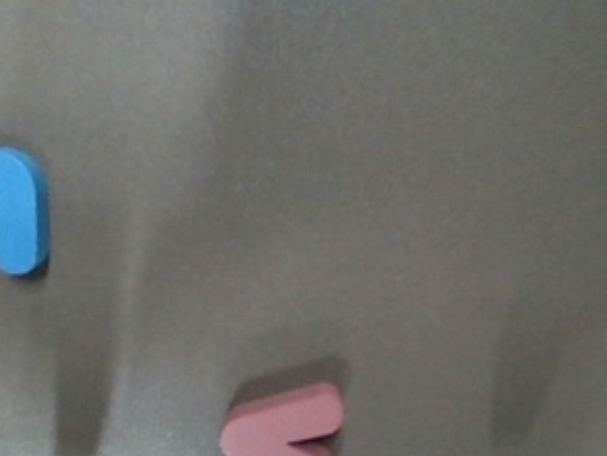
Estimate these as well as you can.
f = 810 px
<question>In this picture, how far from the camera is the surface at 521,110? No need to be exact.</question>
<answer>160 mm</answer>
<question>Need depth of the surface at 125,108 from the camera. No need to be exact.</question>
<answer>158 mm</answer>
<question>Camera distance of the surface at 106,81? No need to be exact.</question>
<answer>158 mm</answer>
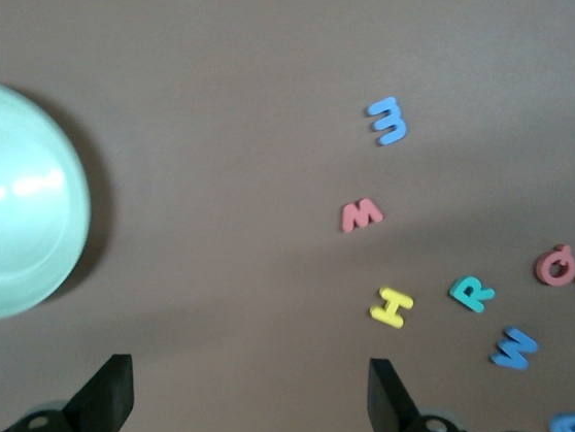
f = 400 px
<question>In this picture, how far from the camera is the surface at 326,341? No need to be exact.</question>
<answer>381 mm</answer>
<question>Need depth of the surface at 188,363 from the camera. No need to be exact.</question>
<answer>377 mm</answer>
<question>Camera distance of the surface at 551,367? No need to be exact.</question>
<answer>396 mm</answer>
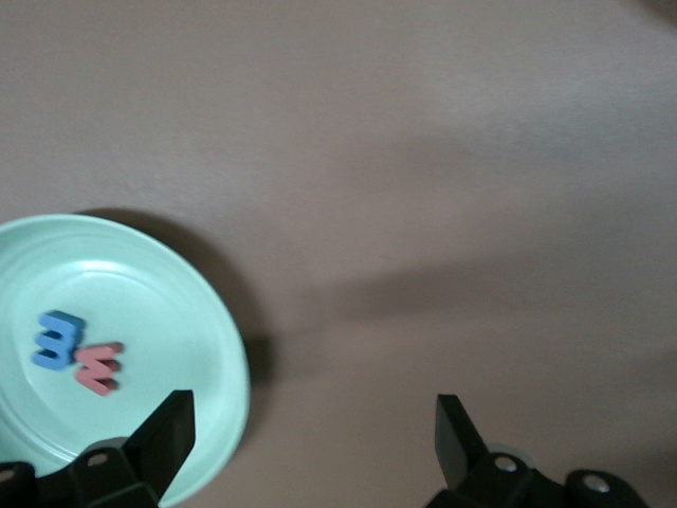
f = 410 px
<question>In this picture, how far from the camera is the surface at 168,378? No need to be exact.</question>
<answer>269 mm</answer>
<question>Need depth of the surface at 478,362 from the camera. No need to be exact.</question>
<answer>271 mm</answer>
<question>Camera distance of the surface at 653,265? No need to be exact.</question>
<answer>257 mm</answer>
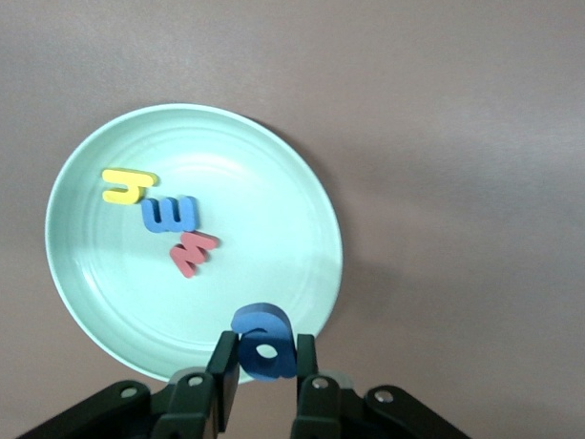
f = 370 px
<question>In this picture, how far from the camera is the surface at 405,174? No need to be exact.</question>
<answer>252 mm</answer>
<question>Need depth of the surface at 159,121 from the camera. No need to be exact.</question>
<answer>232 mm</answer>
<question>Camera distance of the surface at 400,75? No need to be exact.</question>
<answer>237 mm</answer>
